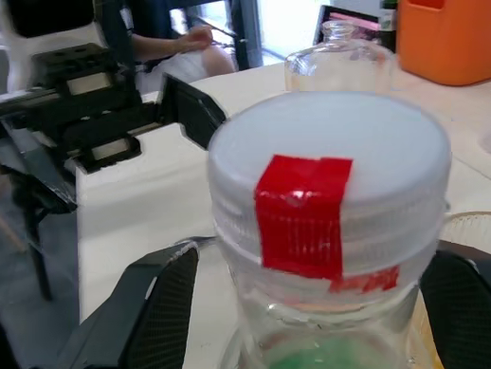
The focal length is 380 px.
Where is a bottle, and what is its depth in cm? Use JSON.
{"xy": [343, 62], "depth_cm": 32.9}
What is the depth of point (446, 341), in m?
0.079
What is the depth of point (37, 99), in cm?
16.4
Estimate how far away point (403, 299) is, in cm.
7.1
